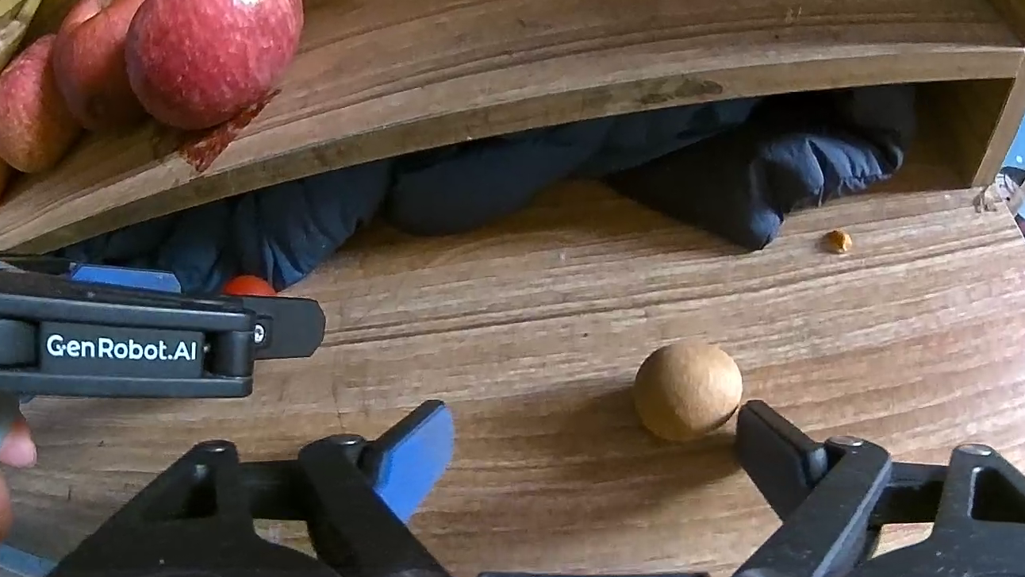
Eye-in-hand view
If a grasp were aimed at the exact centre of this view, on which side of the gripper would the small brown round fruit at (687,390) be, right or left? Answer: right
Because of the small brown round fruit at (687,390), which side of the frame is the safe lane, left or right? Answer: left
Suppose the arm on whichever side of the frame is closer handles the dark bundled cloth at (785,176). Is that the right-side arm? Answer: yes
